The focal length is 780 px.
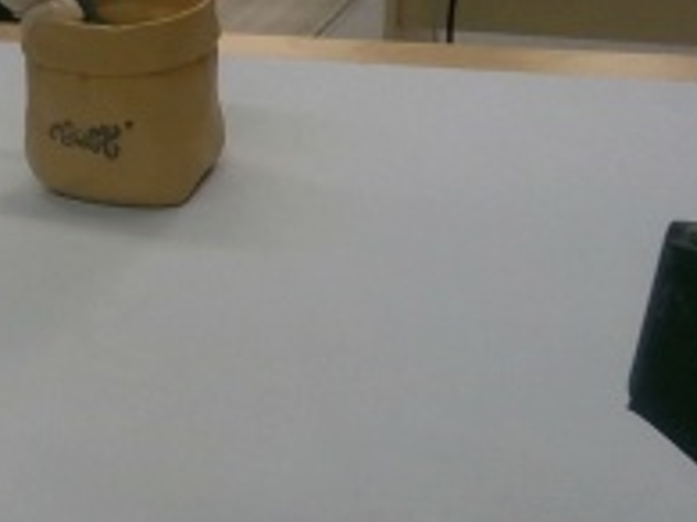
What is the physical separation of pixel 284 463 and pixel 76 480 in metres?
0.055

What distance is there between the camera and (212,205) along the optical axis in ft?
1.043

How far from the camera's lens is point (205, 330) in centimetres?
24.8

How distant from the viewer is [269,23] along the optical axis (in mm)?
2830

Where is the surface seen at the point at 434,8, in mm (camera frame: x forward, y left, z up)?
(1598, -160, 496)

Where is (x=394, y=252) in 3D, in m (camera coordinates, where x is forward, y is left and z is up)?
(0.290, -0.015, 0.003)

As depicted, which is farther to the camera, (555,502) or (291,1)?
(291,1)

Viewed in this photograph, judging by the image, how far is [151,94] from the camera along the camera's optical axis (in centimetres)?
28.6

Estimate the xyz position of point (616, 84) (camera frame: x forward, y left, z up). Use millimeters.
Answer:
(425, -131, 89)

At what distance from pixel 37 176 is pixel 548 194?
21.0 cm

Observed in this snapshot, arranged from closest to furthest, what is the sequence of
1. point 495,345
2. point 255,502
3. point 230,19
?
point 255,502 → point 495,345 → point 230,19

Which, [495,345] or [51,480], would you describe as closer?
[51,480]

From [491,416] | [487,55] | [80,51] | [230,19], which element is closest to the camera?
[491,416]

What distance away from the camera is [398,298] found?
0.266m

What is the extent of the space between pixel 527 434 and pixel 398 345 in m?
0.047

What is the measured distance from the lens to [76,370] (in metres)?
0.229

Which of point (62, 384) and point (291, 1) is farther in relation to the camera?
point (291, 1)

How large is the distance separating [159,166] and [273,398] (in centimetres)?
12.2

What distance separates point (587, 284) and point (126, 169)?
0.562 ft

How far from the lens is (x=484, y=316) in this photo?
0.258 m

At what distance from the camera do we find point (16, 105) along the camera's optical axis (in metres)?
0.409

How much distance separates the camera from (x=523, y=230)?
0.996ft

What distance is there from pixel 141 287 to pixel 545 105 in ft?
0.755
